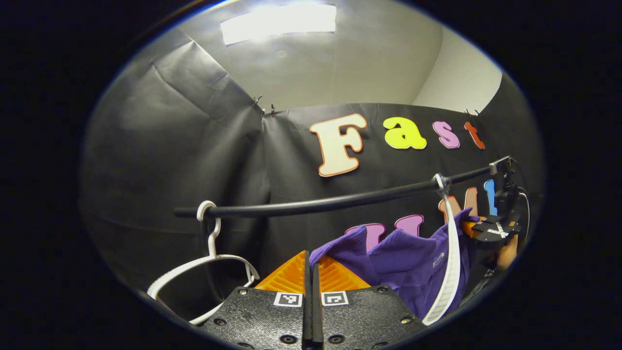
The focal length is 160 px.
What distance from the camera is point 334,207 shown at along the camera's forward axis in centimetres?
17.0

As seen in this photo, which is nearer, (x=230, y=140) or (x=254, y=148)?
(x=230, y=140)

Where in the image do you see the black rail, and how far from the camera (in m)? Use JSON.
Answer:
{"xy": [316, 206], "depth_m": 0.169}

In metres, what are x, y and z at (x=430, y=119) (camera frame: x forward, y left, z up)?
(0.693, -0.756, 0.416)

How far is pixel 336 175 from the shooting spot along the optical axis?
2.022 feet

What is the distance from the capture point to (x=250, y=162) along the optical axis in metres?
0.55

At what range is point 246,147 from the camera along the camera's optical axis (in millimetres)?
541

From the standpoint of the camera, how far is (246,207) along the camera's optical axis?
169 mm

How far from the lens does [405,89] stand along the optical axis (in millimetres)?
1537

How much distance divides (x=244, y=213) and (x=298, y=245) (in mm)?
391

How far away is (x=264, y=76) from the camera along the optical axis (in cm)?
135.3

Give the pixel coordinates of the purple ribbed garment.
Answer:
(403, 257)

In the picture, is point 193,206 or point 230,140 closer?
point 193,206

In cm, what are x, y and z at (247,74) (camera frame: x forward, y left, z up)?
(128.2, 72.4, 132.8)

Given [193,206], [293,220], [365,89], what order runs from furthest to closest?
1. [365,89]
2. [293,220]
3. [193,206]

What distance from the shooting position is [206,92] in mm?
360

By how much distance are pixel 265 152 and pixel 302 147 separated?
0.17m

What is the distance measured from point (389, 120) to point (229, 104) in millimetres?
774

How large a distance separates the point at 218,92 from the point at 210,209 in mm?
527
